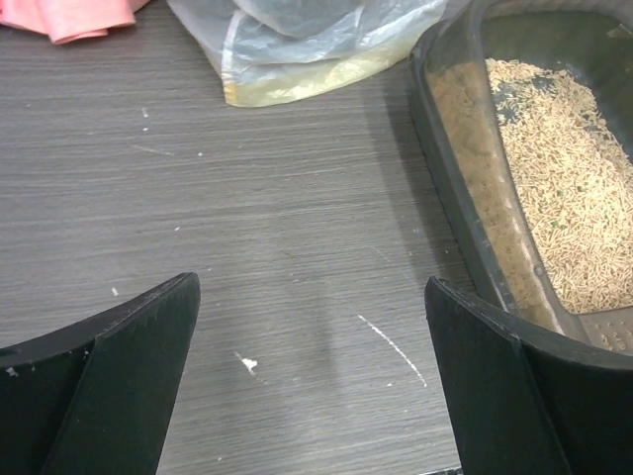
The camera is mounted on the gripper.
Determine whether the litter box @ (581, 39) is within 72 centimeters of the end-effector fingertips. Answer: Yes.
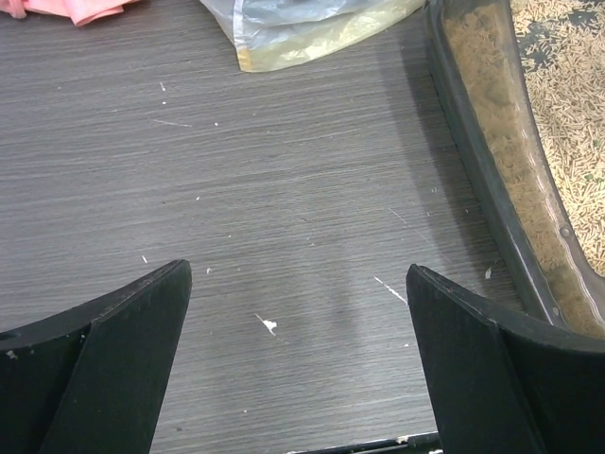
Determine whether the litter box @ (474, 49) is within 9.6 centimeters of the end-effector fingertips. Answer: No.
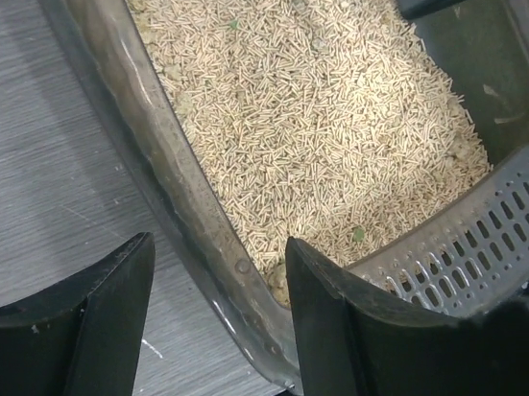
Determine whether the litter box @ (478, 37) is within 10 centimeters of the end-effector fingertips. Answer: No.
